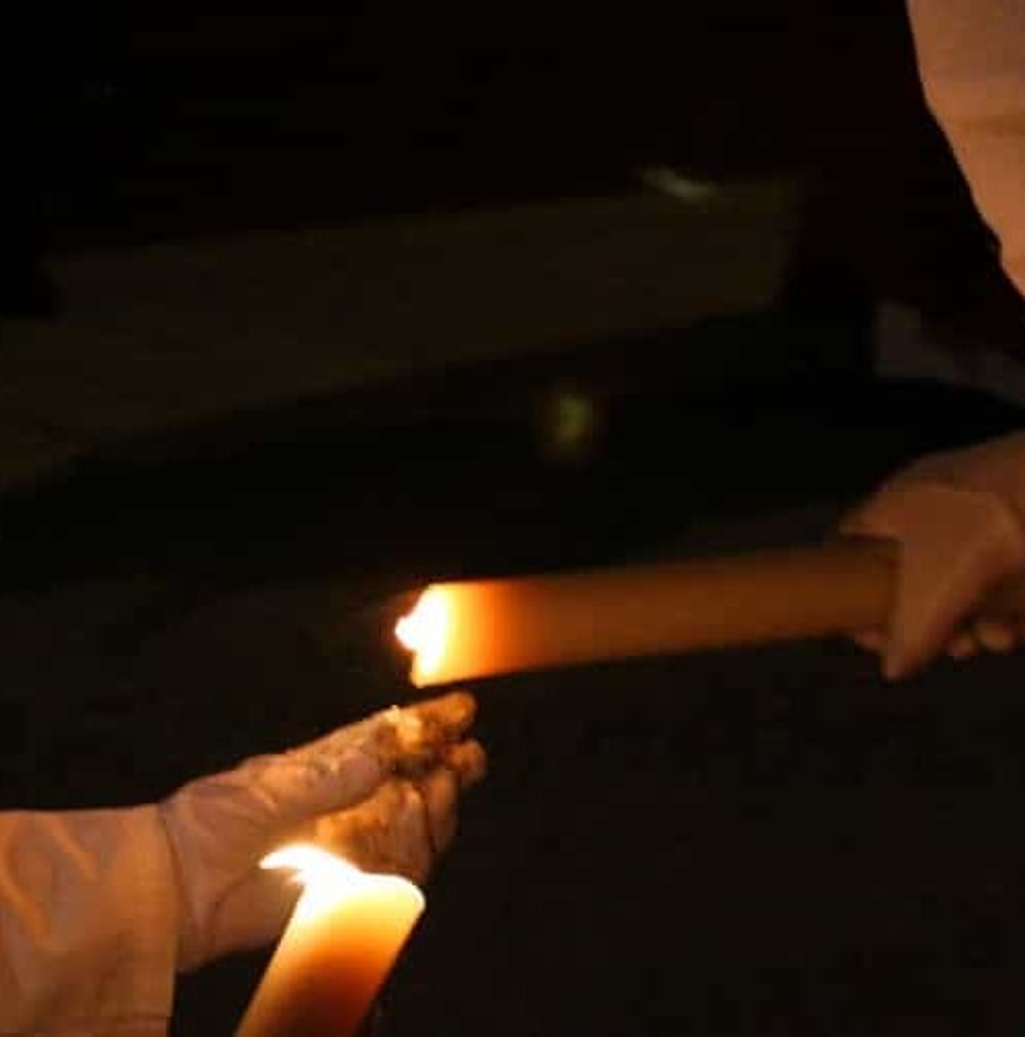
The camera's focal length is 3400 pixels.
Tell me: the point at 39,835 or the point at 935,509, which is nearer the camera?
=> the point at 39,835
So how far away from us is the white candle at 646,609 in this picture, in centimeters? Roughly is fine. Write numbers in words.
=> one hundred eighty-five centimetres
depth of the point at 386,755
Measure in centimeters. Roughly is fine. Write numbers in words.
=> one hundred seventy-six centimetres
Need depth of the point at 843,568 from the camera. Measure in centimeters. Roughly is fine. Write numbers in words.
=> one hundred ninety-two centimetres
